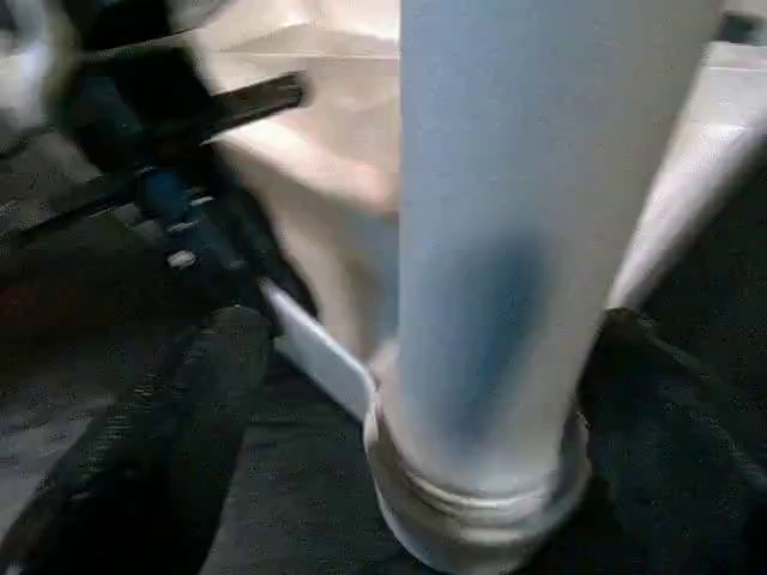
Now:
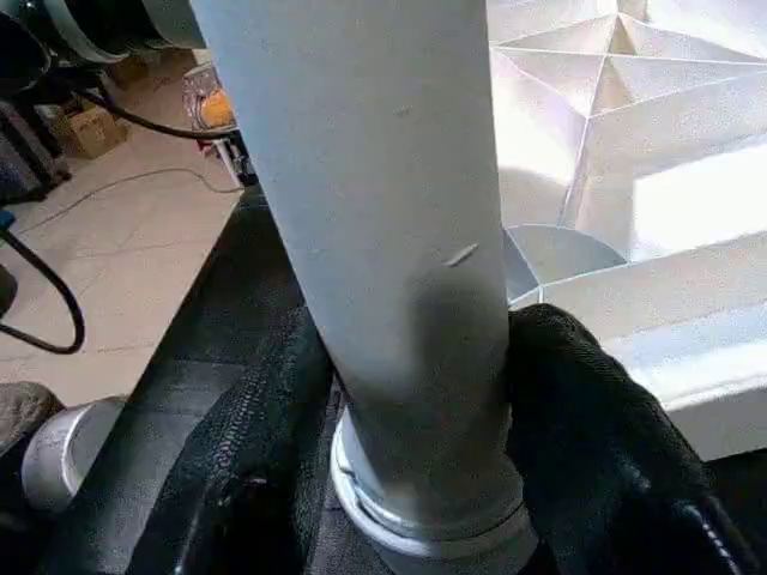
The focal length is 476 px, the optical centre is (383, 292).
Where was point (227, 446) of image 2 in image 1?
on the gripper
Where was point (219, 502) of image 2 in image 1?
on the gripper
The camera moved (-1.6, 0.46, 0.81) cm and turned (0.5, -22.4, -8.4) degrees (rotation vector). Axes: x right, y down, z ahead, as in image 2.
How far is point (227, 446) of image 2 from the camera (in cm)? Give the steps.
In image 1: it moves with the camera, so can't triangulate
Depth ≈ 6.7 cm
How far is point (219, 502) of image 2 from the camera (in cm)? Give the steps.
In image 1: it moves with the camera, so can't triangulate
Depth ≈ 6.0 cm
